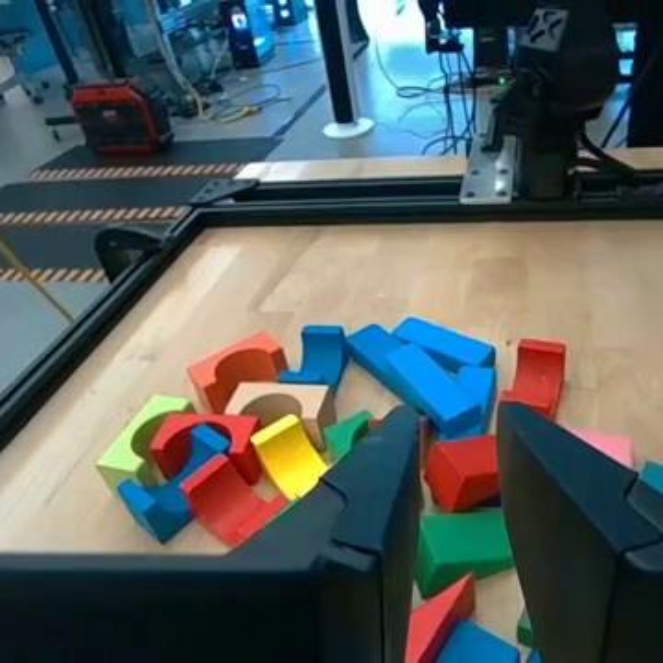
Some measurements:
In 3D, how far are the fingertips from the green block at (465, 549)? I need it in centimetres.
About 19.8 cm.

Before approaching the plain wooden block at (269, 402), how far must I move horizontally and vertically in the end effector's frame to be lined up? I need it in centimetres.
Left 9.5 cm; down 11.1 cm.

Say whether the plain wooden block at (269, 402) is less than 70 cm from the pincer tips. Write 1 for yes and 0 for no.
1

